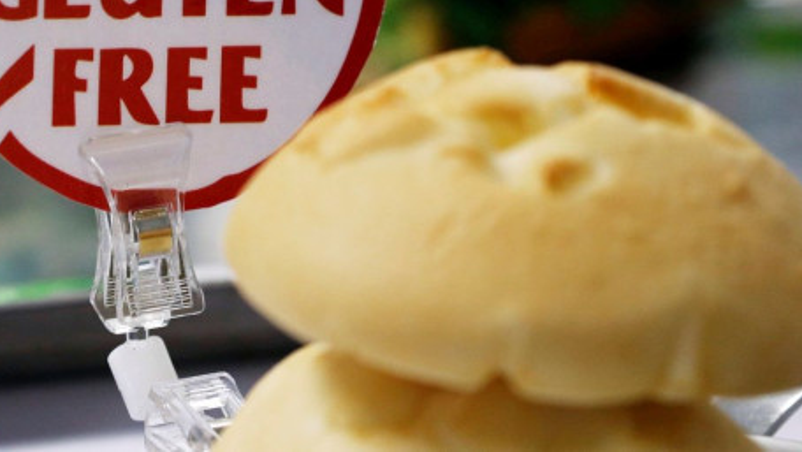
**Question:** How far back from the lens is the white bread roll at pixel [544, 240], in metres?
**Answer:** 0.367 m.

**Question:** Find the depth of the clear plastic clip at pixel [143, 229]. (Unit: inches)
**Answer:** 17.3 in.

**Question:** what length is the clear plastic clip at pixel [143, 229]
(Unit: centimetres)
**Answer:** 3.1 cm.

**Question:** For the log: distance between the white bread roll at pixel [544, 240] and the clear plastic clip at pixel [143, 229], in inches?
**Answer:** 3.6 in.

